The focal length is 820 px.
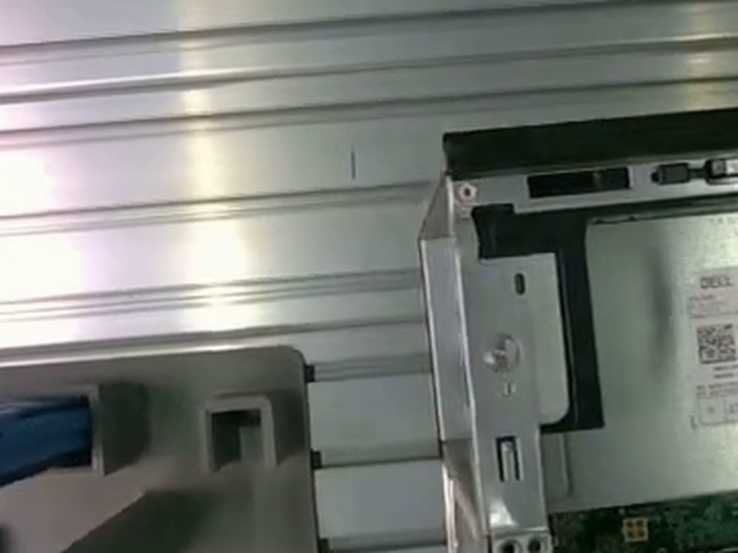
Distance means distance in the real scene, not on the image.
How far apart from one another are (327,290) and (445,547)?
0.421ft

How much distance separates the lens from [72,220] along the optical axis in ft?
1.248

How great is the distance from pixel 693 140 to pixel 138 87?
0.868ft

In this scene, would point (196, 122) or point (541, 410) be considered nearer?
point (541, 410)

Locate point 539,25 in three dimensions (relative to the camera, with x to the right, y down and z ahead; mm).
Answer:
(80, -117, 379)

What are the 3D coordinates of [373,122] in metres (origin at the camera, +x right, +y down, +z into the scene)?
(0.002, -0.071, 0.378)

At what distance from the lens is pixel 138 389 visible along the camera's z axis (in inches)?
14.53

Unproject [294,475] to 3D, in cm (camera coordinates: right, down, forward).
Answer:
(-3.3, 8.9, 36.5)

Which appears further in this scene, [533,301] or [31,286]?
[31,286]

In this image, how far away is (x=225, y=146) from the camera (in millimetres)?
380

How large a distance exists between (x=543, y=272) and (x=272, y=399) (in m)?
0.163

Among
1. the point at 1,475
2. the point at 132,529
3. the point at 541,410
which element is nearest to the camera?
the point at 541,410

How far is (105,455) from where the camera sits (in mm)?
333

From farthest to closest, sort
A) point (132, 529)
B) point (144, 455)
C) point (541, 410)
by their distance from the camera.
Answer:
point (144, 455) → point (132, 529) → point (541, 410)

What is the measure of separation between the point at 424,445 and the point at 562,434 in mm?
162

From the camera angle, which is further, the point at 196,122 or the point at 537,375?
the point at 196,122

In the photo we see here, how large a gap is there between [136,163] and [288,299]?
0.309 ft

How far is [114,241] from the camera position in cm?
37.9

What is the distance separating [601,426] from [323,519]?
0.195 metres

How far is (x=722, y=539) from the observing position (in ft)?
1.152

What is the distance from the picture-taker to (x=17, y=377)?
1.221ft

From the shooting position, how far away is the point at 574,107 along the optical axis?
37.6 cm

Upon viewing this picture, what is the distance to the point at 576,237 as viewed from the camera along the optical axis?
0.682ft
